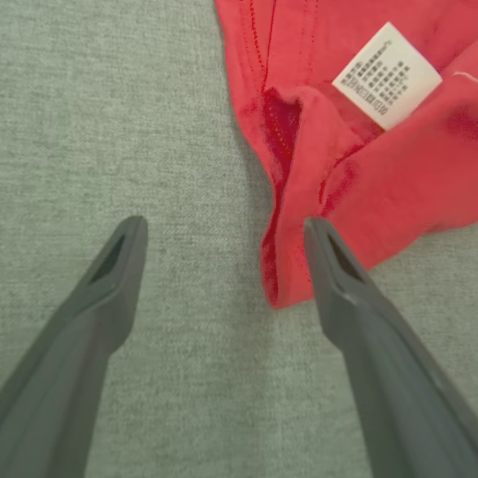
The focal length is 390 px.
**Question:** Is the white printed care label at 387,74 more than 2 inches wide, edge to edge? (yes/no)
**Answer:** no

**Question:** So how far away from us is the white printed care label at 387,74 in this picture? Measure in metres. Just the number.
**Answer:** 0.133

